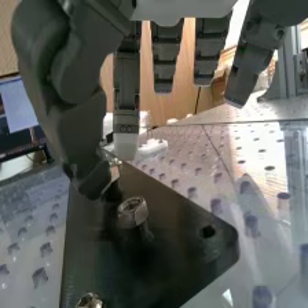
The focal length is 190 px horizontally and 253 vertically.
Operator: Is the spot at pixel (43, 278) nearer than 40 mm to the camera or not? Yes or no?
Robot: no
Operator: How far away does the spot at pixel (72, 261) sit from the point where this was shot?
Robot: Somewhere near 87 mm.
Operator: Find the distance between the spot at pixel (220, 233) and the camera.
Robot: I'd estimate 77 mm.
Operator: Please tell me the depth of the spot at pixel (33, 226) as seen from the camera.
Robot: 160 mm from the camera.
Operator: Which is nearer to us in this shot, the spot at pixel (259, 215) or the spot at pixel (89, 208)?
Robot: The spot at pixel (259, 215) is closest.
Operator: What depth does the camera see the spot at pixel (175, 103) at?
Robot: Maybe 3032 mm.
